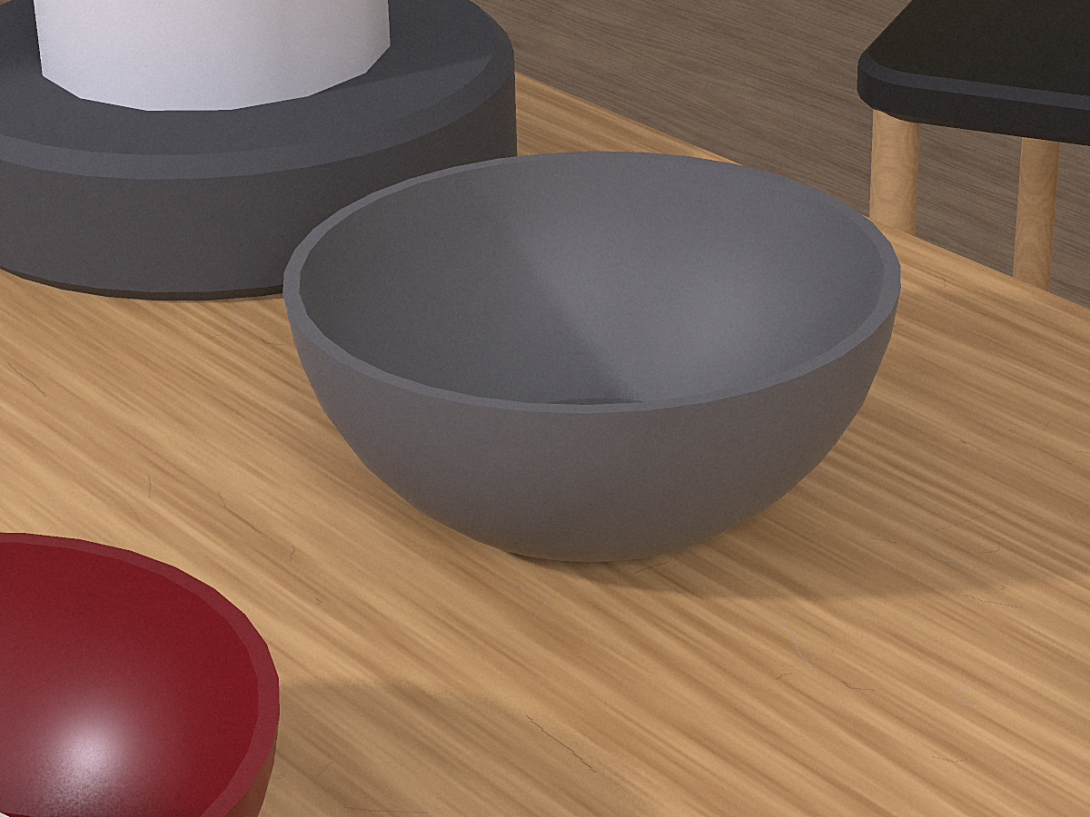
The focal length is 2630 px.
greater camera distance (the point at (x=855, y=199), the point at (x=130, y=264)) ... The point at (x=855, y=199).
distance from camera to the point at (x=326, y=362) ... 456 millimetres.
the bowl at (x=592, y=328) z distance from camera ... 534 millimetres.
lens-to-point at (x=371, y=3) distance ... 610 millimetres.
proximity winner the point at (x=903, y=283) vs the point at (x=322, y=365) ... The point at (x=322, y=365).
